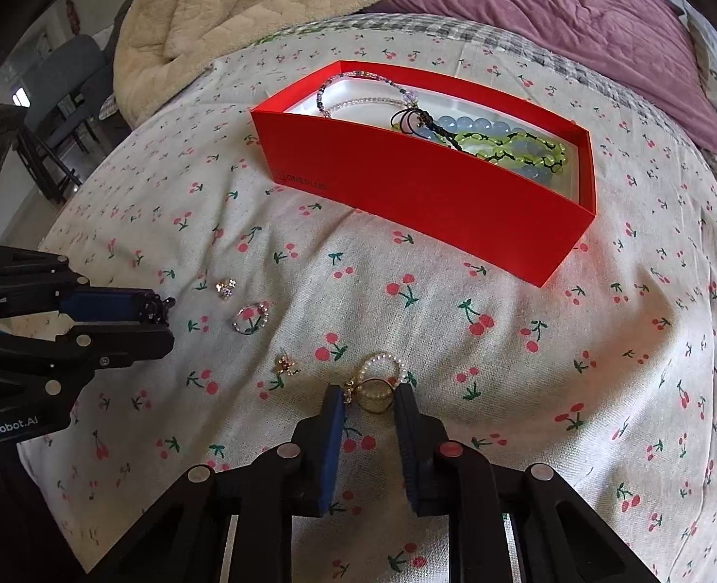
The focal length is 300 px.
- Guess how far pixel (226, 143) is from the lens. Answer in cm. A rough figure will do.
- 21 centimetres
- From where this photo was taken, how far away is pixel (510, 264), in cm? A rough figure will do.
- 13 centimetres
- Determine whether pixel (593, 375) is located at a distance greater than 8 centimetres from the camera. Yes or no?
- Yes
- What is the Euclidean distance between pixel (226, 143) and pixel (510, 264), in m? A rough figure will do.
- 0.23 metres
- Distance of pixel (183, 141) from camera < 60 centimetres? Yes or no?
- Yes
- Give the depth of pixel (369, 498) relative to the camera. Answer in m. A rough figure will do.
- 0.09 metres
